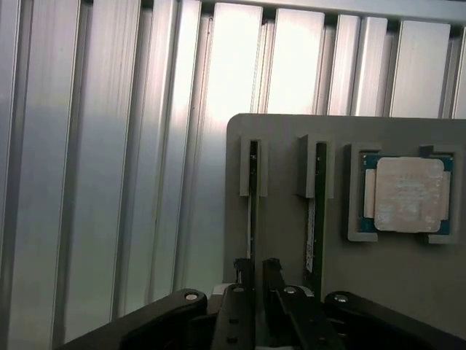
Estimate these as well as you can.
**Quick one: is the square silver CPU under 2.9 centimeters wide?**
no

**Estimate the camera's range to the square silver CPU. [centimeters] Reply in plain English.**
As far as I can tell, the square silver CPU is 16.3 centimeters from the camera.

